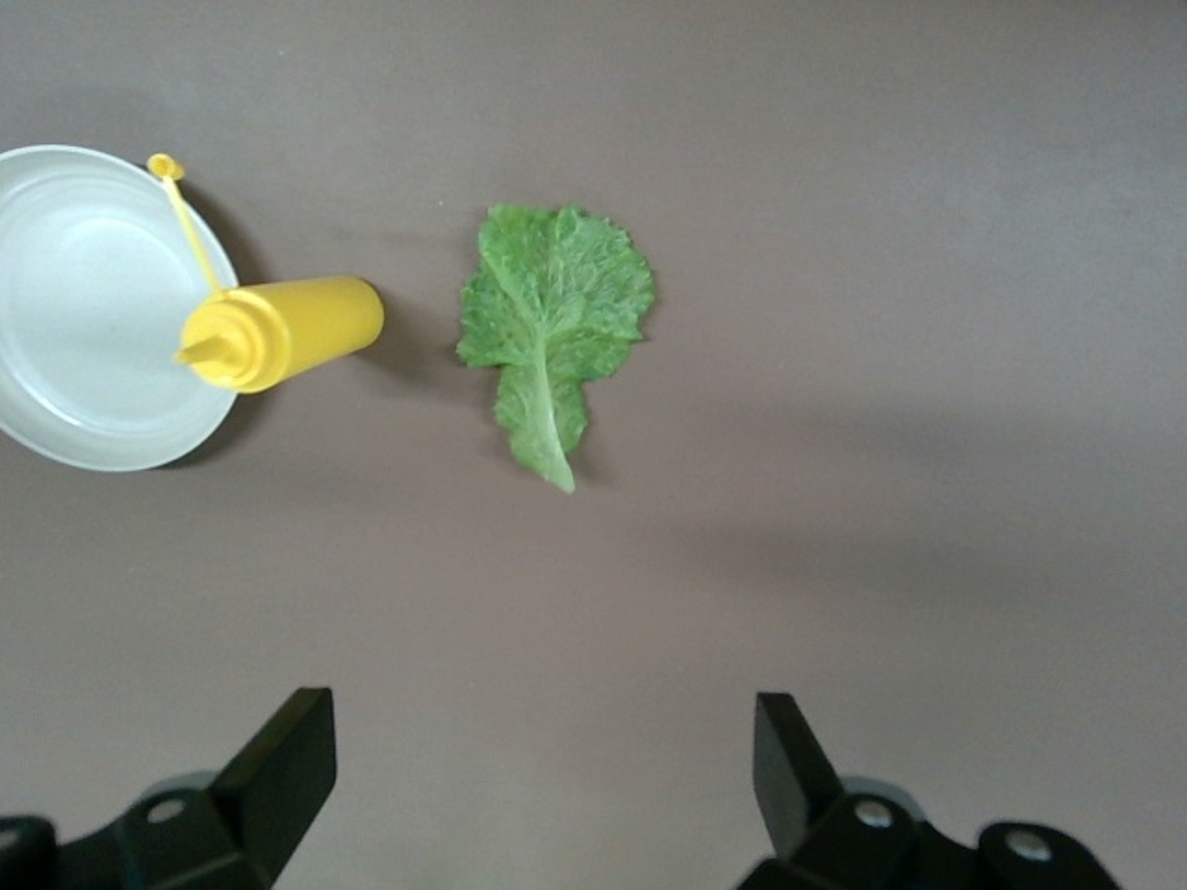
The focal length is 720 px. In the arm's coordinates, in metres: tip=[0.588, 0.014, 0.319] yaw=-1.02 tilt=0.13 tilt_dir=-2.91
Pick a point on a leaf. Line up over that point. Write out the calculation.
Leaf: at (559, 295)
Going straight down, the gripper lands at: (595, 424)
Gap right in the picture ~ -0.020 m
Gap up in the picture ~ 0.084 m
Picture right, in the arm's axes = (cos(yaw), sin(yaw)) = (cos(-1.02), sin(-1.02)) = (0.523, -0.852)
Picture up, in the arm's axes = (-sin(yaw), cos(yaw)) = (0.852, 0.523)
Move = gap right * picture right + gap up * picture up = -0.020 * (0.523, -0.852) + 0.084 * (0.852, 0.523) = (0.061, 0.061) m
New position = tip + move = (0.588, 0.014) + (0.061, 0.061) = (0.649, 0.075) m
Distance to move = sqrt(0.061**2 + 0.061**2) = 0.086 m
Lined up already (within 0.02 m)? 0.086 >= 0.02, so no
